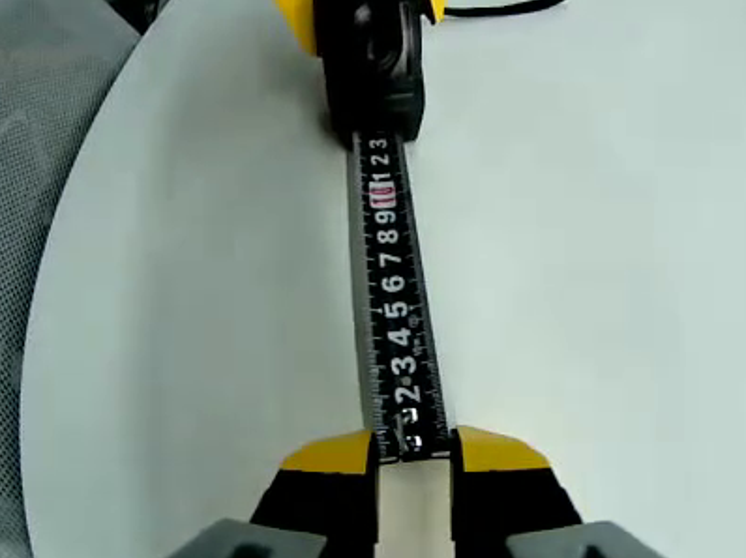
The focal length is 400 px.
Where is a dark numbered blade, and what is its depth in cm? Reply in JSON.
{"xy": [411, 429], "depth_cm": 11.2}
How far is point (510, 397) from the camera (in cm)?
13.6
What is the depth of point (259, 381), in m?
0.137
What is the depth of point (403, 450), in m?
0.108
